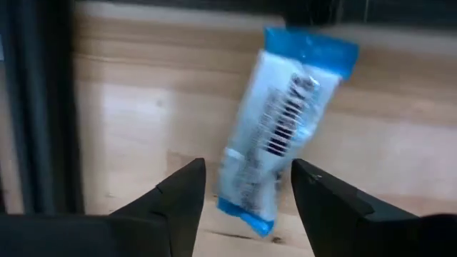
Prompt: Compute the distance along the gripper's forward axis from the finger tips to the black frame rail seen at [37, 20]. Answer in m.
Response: 0.016 m

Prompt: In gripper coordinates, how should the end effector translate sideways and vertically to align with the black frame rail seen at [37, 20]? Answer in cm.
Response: left: 9.6 cm, up: 6.7 cm

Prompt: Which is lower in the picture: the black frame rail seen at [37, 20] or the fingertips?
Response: the fingertips

